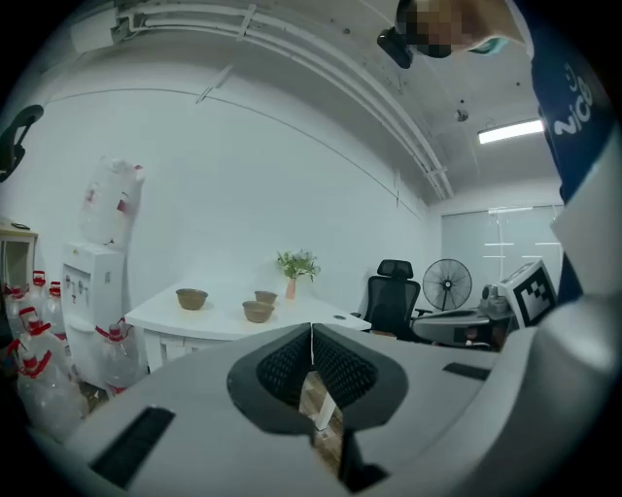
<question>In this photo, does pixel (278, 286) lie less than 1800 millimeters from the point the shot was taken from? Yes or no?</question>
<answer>Yes</answer>
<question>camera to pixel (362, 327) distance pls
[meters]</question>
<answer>0.613 meters</answer>
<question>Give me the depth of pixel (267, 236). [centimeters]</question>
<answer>101.5 centimeters</answer>
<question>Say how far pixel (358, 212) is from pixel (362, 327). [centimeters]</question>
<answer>118.4 centimeters</answer>
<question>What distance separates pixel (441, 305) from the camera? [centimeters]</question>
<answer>175.7 centimeters</answer>
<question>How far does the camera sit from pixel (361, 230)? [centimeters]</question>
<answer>148.9 centimeters</answer>
